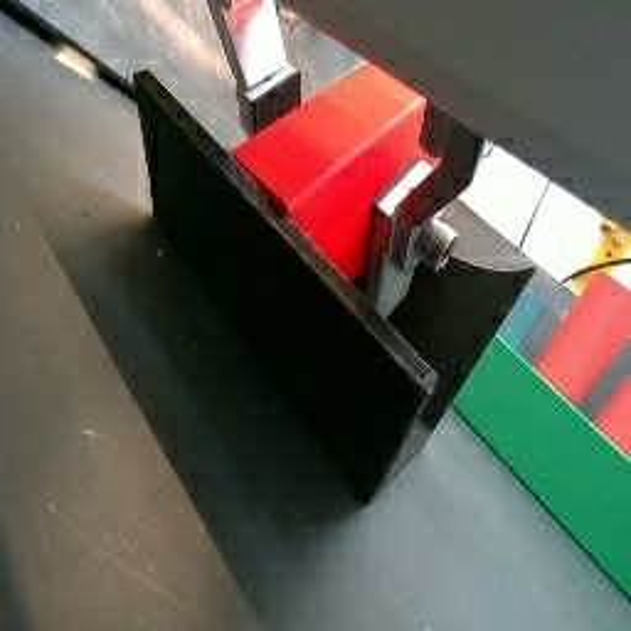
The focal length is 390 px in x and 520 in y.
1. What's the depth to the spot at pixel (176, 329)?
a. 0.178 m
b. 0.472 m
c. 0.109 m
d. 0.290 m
c. 0.109 m
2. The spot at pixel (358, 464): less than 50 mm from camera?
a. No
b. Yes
a. No
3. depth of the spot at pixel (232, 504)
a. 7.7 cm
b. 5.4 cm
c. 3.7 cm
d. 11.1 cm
a. 7.7 cm
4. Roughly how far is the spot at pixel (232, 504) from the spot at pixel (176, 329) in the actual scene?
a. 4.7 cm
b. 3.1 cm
a. 4.7 cm
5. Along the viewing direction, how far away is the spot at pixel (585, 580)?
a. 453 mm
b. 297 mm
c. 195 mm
c. 195 mm
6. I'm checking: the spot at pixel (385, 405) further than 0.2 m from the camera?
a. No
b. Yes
a. No
